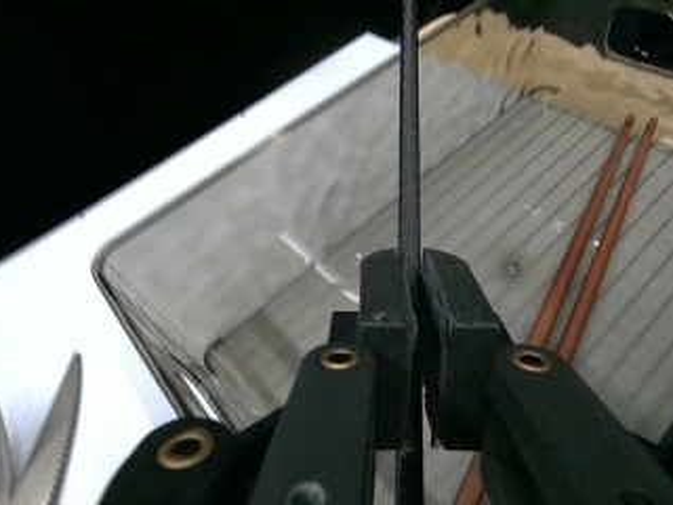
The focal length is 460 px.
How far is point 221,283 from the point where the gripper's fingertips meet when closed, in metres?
0.108

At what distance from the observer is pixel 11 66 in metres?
0.307

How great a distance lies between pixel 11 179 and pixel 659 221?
1.292ft

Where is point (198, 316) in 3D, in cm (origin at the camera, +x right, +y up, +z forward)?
(-5.9, -2.8, 20.0)

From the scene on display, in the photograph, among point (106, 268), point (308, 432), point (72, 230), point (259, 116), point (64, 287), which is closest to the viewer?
point (308, 432)

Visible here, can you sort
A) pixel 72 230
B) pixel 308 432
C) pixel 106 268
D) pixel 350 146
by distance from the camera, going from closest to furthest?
pixel 308 432, pixel 106 268, pixel 350 146, pixel 72 230

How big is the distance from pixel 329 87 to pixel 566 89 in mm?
157

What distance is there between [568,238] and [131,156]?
0.319 m

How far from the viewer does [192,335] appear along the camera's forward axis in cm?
20.3

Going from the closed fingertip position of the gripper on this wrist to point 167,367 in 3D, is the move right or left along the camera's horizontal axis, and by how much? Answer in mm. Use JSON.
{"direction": "left", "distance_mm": 60}

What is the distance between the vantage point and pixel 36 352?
235 mm

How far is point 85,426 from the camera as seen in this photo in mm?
205

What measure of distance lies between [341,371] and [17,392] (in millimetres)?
222

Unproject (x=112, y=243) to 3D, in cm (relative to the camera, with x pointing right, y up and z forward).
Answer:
(-7.5, 0.3, 15.8)

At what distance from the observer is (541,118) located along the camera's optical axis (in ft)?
0.844

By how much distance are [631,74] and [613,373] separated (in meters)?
0.163

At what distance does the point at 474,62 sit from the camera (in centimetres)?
23.1

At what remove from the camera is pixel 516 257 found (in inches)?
8.09

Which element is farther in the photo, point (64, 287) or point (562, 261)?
point (64, 287)

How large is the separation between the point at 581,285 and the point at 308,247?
0.407 feet

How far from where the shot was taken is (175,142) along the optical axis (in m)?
0.386

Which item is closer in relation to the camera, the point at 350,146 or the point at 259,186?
the point at 259,186

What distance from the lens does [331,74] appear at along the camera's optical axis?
335 millimetres

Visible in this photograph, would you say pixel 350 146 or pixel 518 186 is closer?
pixel 350 146

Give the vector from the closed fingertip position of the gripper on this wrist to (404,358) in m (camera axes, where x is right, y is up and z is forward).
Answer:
(-0.005, -0.010, -0.039)

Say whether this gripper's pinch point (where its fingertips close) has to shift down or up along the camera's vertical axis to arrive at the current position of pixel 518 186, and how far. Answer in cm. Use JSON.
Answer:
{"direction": "up", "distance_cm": 4.1}

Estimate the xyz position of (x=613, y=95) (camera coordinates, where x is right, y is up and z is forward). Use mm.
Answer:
(153, 87, 243)
